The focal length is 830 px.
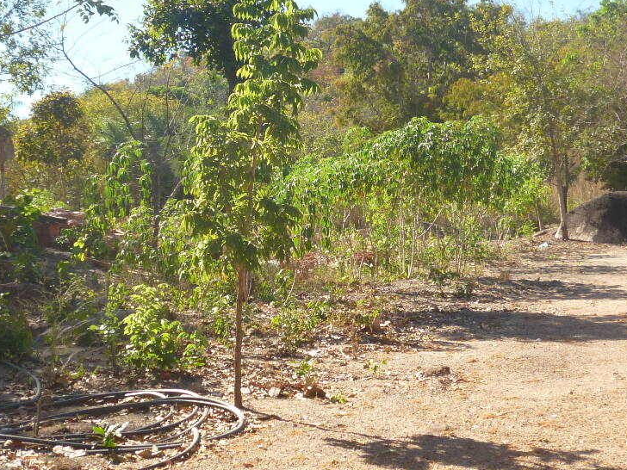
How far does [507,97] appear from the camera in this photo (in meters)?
20.2

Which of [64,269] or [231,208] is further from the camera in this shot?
[64,269]

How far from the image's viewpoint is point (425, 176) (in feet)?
35.2

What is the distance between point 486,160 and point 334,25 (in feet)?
62.7

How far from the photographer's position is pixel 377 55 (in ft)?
86.2

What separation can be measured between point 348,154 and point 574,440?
662 cm

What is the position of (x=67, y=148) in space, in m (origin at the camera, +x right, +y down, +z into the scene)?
(-6.43, -2.27, 21.46)

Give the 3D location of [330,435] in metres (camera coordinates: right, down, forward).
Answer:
(0.10, 1.17, 4.99)

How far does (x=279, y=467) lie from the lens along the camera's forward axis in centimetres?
442

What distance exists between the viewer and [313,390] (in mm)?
6004

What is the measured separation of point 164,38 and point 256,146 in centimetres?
556

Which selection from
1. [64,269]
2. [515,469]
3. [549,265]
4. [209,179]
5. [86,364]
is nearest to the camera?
[515,469]

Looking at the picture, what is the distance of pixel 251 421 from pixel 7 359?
2266 millimetres

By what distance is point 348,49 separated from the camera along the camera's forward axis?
26118mm

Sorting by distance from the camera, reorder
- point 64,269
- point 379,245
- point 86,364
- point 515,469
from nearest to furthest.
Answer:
1. point 515,469
2. point 86,364
3. point 64,269
4. point 379,245

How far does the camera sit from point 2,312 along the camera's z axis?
6700 mm

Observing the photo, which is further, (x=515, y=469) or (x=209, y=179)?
(x=209, y=179)

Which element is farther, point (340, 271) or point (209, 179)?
point (340, 271)

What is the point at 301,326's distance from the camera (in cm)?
765

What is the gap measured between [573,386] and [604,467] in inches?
72.0

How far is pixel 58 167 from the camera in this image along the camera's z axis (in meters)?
21.5

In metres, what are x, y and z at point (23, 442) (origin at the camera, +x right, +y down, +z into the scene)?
(-1.58, 1.12, 4.59)

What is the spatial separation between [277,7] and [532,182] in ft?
43.1
